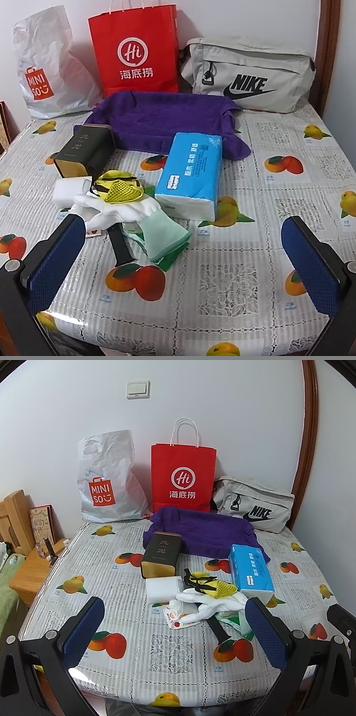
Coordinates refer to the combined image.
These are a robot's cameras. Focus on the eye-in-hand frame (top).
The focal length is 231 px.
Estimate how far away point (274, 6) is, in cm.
58.8
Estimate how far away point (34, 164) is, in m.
0.474
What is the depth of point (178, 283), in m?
0.271
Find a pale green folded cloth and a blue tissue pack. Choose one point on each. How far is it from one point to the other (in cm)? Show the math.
Pale green folded cloth: at (166, 235), depth ≈ 29.6 cm
Blue tissue pack: at (192, 178), depth ≈ 34.2 cm
Offset across the image ≈ 8.1 cm
Depth offset = 34.2 - 29.6 = 4.6 cm
Total distance = √(offset across the image² + depth offset²) = √(8.1² + 4.6²) = 9.3 cm
